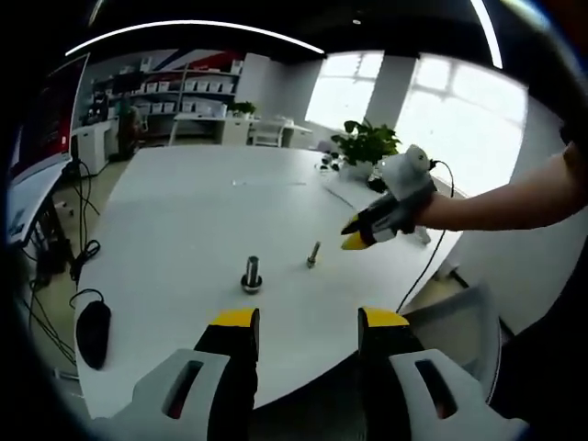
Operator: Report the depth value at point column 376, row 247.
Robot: It's about 52cm away.
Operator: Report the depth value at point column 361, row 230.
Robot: It's about 32cm away.
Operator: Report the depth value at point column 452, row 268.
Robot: It's about 190cm away.
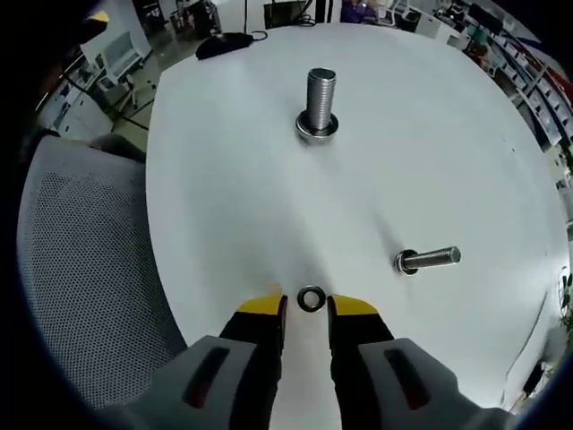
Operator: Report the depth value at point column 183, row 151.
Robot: It's about 16cm away.
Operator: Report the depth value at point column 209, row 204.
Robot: It's about 14cm away.
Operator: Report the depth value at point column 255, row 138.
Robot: It's about 16cm away.
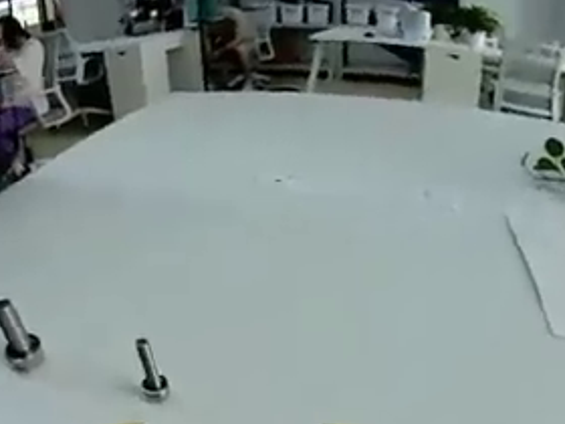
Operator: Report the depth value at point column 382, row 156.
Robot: It's about 73cm away.
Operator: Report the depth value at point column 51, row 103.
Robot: It's about 273cm away.
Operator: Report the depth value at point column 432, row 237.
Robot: It's about 50cm away.
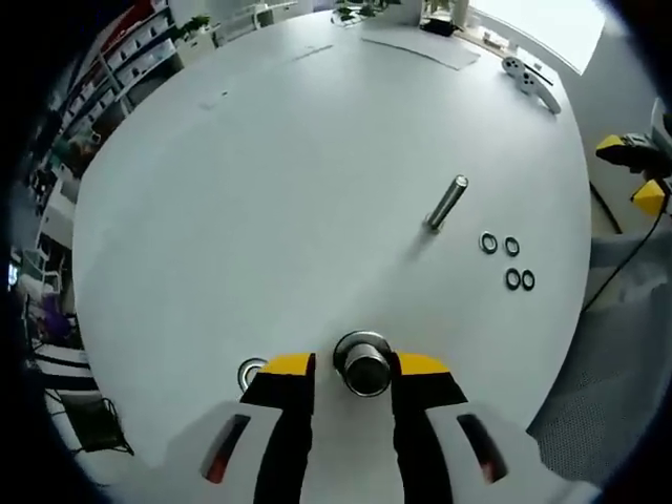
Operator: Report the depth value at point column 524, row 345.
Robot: It's about 14cm away.
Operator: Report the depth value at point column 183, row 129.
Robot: It's about 24cm away.
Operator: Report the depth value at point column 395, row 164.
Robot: It's about 19cm away.
